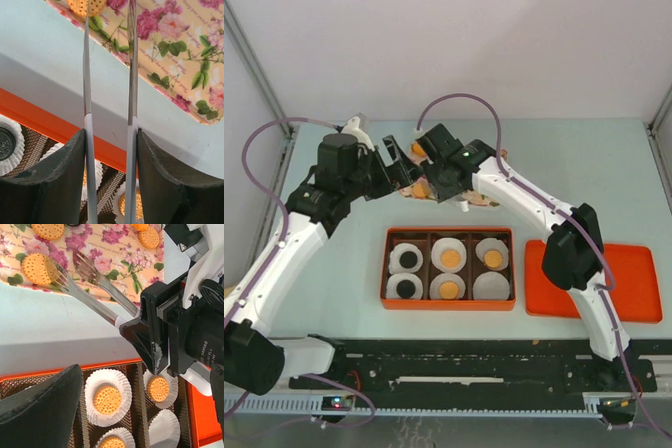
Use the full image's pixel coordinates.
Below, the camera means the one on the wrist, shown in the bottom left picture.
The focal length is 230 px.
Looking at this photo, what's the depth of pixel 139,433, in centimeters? 40cm.
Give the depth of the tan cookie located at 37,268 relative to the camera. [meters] 0.37m.
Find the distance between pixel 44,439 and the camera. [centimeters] 10cm.
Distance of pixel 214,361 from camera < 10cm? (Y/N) N.
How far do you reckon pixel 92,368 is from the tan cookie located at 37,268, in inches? 7in.
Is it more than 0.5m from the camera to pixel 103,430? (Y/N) N.
